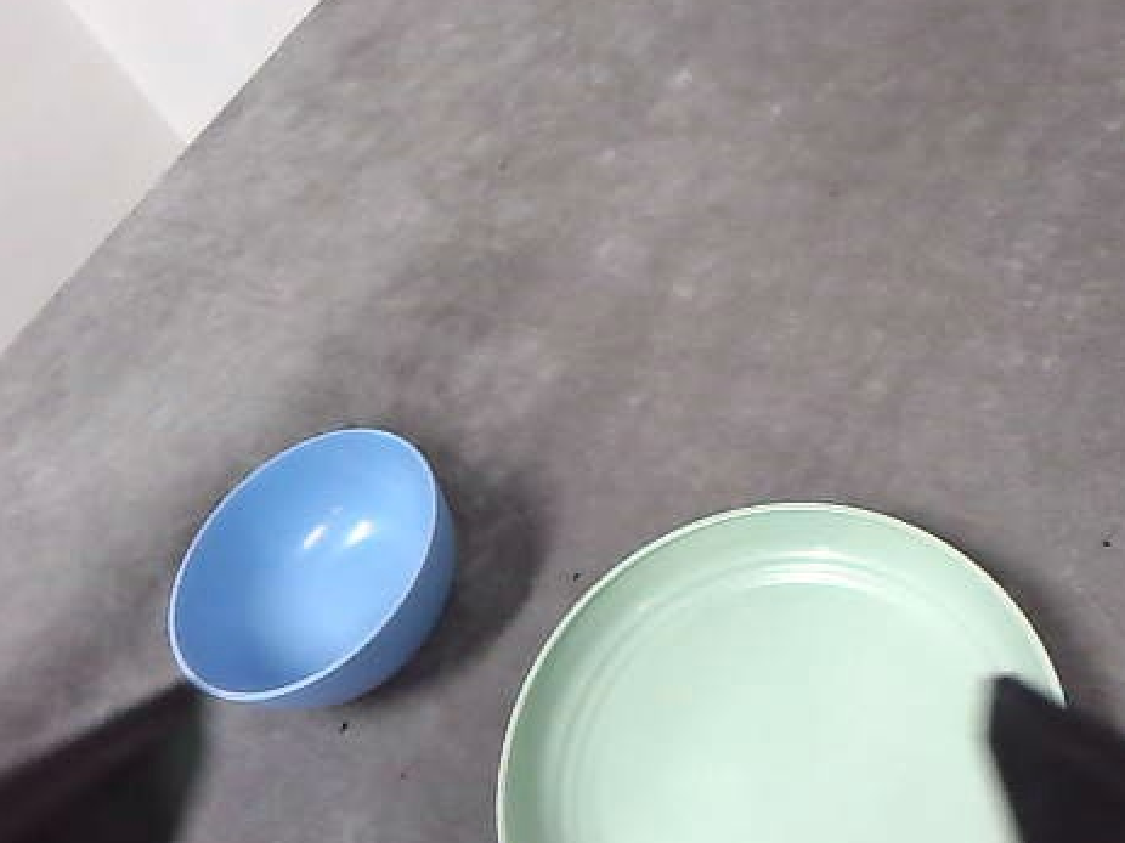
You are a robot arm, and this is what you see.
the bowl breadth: 13.2 cm
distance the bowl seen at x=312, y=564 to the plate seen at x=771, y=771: 25.2 cm
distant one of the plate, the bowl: the bowl
